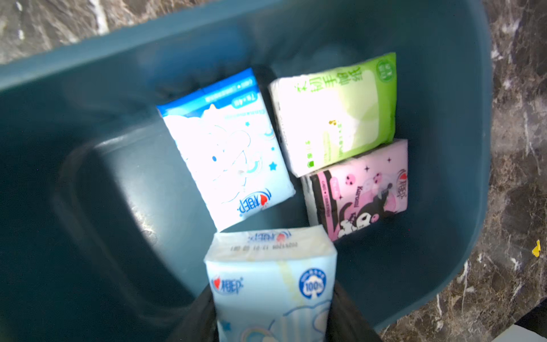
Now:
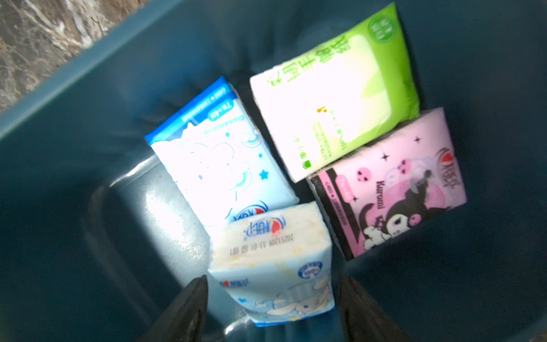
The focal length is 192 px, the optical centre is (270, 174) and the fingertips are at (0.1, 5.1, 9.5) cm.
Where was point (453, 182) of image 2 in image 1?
[402, 194]
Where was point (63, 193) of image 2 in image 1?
[39, 147]
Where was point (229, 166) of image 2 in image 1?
[244, 153]
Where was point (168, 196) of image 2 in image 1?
[160, 169]
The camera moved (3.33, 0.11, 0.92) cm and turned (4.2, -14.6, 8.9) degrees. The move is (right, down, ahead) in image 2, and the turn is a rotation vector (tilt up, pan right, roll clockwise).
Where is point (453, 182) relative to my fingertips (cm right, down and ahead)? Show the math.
In image 1: (402, 194)
Lens distortion: small
With the camera's turn undone = (402, 194) rotated by (-4.2, 14.6, -8.9) degrees = (497, 185)
Disparity in x = 497 - 453 = 44 px
Pixels from centre = 497 - 270 = 227 px
Depth = (focal length * move right - pixels from centre * move ahead) / disparity = (192 * 3.33 - 227 * 0.92) / 44 = (639.36 - 208.84) / 44 = 430.52 / 44 = 9.8 cm
Right of the camera = (x - centre x) * depth / focal length = (453 - 270) * 9.8 / 192 = 9.3 cm
Down from the camera = (y - centre y) * depth / focal length = (182 - 174) * 9.8 / 192 = 0.4 cm
Offset = (right, down, depth) - fingertips = (9.3, 0.4, 9.8) - (0.1, 5.1, 9.5) = (9.2, -4.7, 0.3) cm
Between the fingers? no
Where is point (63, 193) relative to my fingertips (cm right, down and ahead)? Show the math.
In image 1: (39, 147)
Lens distortion: small
With the camera's turn undone = (39, 147) rotated by (-4.2, 14.6, -8.9) degrees = (132, 190)
Disparity in x = 132 - 63 = 69 px
Pixels from centre = 132 - 270 = -138 px
Depth = (focal length * move right - pixels from centre * move ahead) / disparity = (192 * 3.33 - (-138) * 0.92) / 69 = (639.36 - (-126.96)) / 69 = 766.32 / 69 = 11.1 cm
Right of the camera = (x - centre x) * depth / focal length = (63 - 270) * 11.1 / 192 = -12.0 cm
Down from the camera = (y - centre y) * depth / focal length = (193 - 174) * 11.1 / 192 = 1.1 cm
Offset = (right, down, depth) - fingertips = (-12.0, 1.1, 11.1) - (0.1, 5.1, 9.5) = (-12.1, -4.0, 1.6) cm
Between the fingers? no
